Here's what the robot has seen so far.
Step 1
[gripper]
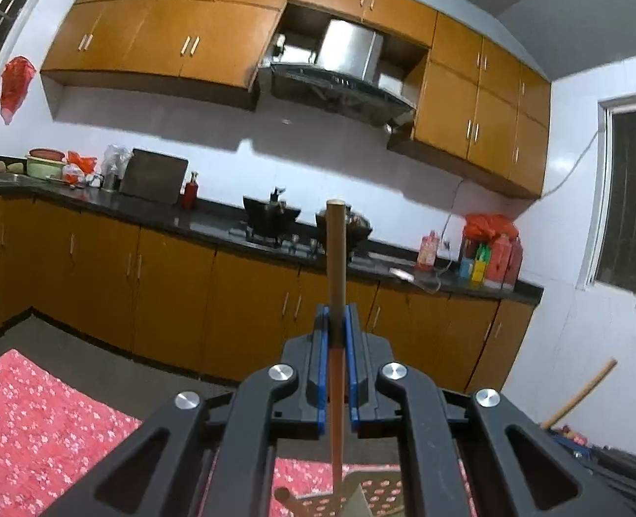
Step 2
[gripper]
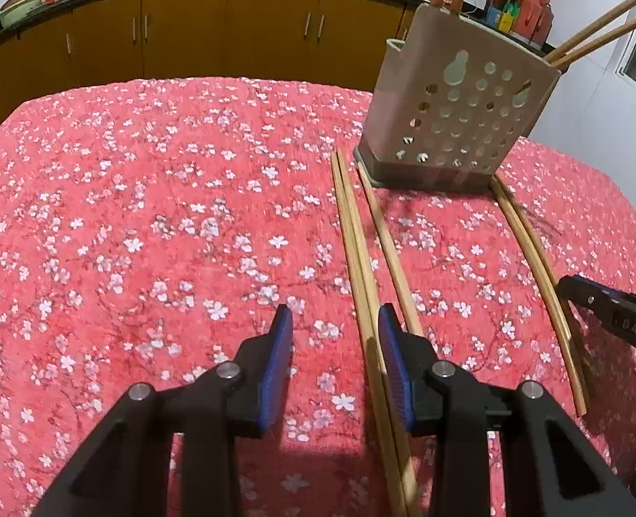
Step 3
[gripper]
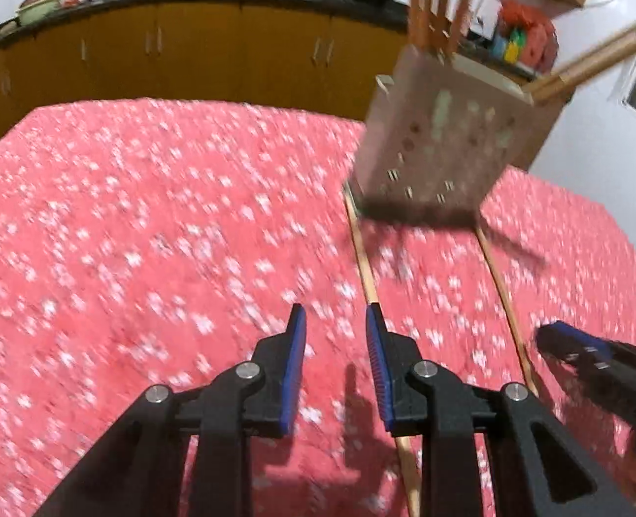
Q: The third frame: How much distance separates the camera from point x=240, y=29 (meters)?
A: 0.97 meters
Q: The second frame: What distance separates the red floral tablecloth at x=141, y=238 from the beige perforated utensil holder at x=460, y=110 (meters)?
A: 0.23 meters
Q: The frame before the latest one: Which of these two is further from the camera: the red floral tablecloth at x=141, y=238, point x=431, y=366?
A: the red floral tablecloth at x=141, y=238
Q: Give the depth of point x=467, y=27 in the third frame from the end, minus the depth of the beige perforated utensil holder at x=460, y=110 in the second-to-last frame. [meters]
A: 1.21 meters
